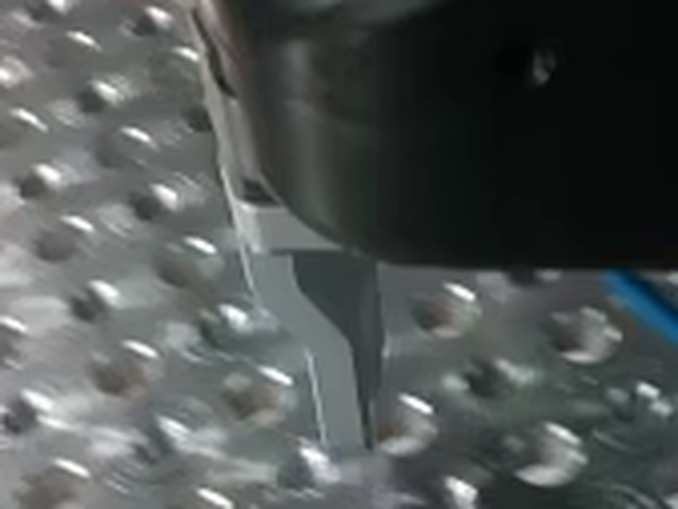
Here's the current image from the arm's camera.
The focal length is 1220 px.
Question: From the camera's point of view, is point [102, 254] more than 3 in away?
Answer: yes

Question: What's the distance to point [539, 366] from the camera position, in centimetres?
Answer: 16.3

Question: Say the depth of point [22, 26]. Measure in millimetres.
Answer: 231

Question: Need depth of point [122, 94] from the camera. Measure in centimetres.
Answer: 21.5

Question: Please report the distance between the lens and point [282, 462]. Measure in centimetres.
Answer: 16.0

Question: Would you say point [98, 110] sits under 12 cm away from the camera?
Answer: no

